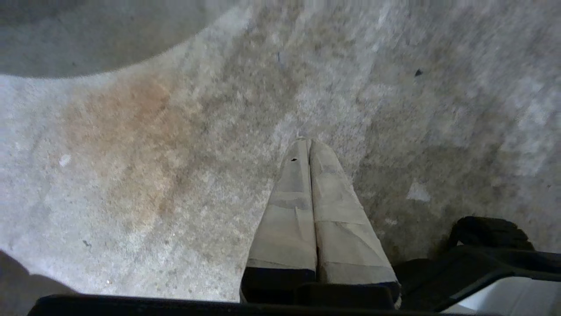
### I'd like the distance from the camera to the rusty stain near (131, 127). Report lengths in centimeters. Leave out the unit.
53.5

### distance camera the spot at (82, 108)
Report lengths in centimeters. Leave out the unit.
53.5

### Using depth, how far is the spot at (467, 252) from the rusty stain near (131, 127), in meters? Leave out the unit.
0.572

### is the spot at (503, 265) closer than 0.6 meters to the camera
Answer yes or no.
Yes

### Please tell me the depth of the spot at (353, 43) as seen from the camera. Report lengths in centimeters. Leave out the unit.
50.0

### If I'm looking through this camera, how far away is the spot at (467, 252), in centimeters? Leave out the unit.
33.8

